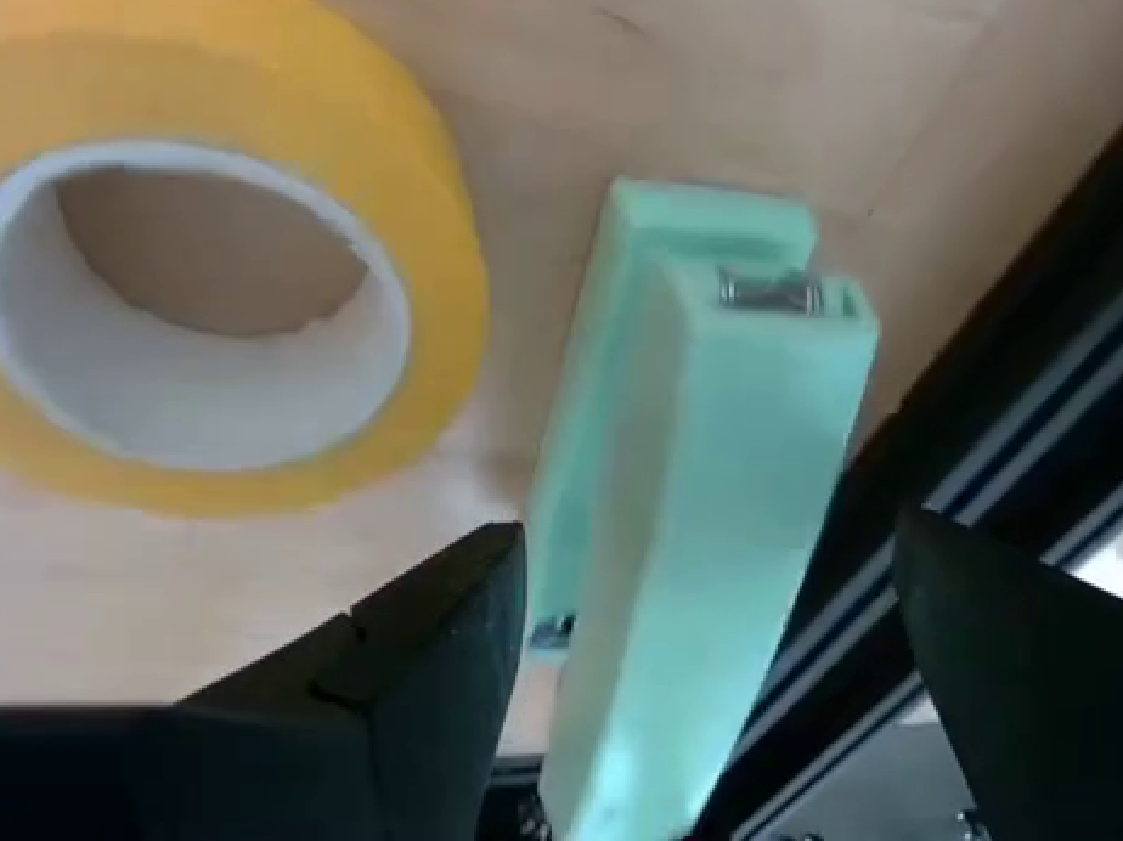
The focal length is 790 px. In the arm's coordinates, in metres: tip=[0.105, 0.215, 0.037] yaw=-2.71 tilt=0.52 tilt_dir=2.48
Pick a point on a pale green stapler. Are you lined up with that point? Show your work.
Pale green stapler: at (691, 487)
Where the gripper would land: (709, 541)
Offset right in the image: about -0.003 m
Offset up in the image: about 0.010 m
Image right, in the arm's axes = (cos(yaw), sin(yaw)) = (cos(-2.71), sin(-2.71)) = (-0.908, -0.418)
Image up, in the arm's axes = (-sin(yaw), cos(yaw)) = (0.418, -0.908)
Move = offset right * image right + offset up * image up = -0.003 * (-0.908, -0.418) + 0.010 * (0.418, -0.908) = (0.007, -0.008) m
New position = tip + move = (0.105, 0.215) + (0.007, -0.008) = (0.112, 0.207) m
Distance to move = sqrt(0.007^2 + (-0.008)^2) = 0.011 m
Lined up (within 0.02 m)? 0.011 < 0.02, so yes
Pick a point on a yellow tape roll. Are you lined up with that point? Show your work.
Yellow tape roll: at (171, 236)
Where the gripper would land: (709, 541)
Offset right in the image: about -0.063 m
Offset up in the image: about 0.032 m
Image right, in the arm's axes = (cos(yaw), sin(yaw)) = (cos(-2.71), sin(-2.71)) = (-0.908, -0.418)
Image up, in the arm's axes = (-sin(yaw), cos(yaw)) = (0.418, -0.908)
Move = offset right * image right + offset up * image up = -0.063 * (-0.908, -0.418) + 0.032 * (0.418, -0.908) = (0.071, -0.003) m
New position = tip + move = (0.105, 0.215) + (0.071, -0.003) = (0.176, 0.212) m
Distance to move = sqrt(0.071^2 + (-0.003)^2) = 0.071 m
Lined up (within 0.02 m)? 0.071 >= 0.02, so no
